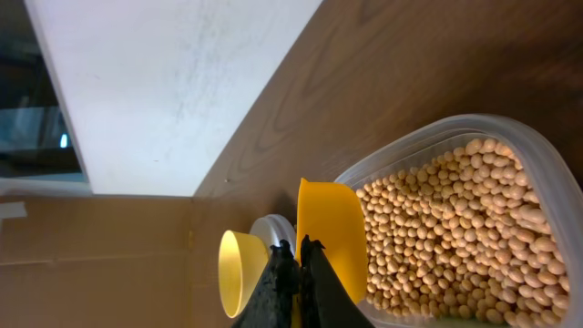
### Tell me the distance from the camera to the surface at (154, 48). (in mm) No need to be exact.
475 mm.

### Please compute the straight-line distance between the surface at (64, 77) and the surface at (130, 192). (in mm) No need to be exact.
654 mm.

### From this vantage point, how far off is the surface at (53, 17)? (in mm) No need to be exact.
411 mm.

